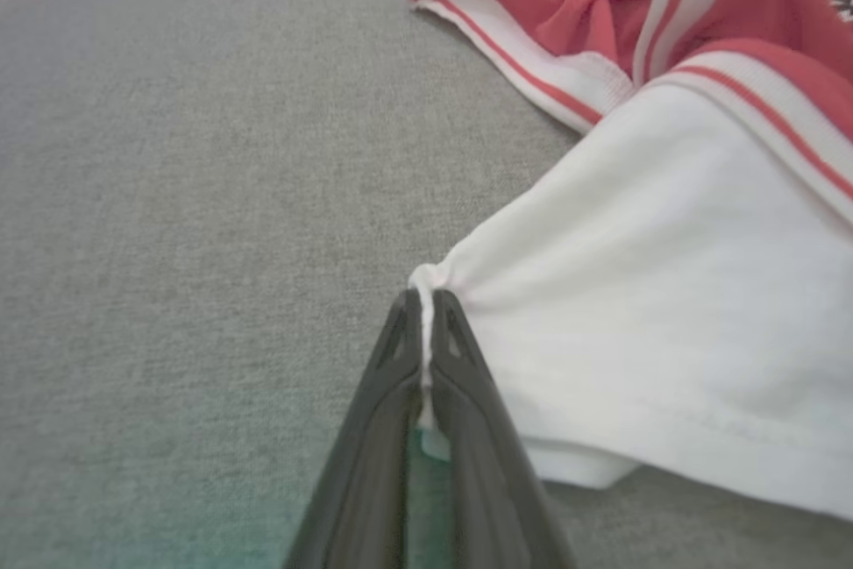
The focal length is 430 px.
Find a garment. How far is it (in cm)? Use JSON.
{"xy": [717, 289], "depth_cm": 9.4}
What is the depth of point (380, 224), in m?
0.117
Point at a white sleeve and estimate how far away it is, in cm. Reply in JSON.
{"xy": [705, 333], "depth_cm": 9.1}
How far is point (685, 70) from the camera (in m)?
0.108
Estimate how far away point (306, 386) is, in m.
0.094
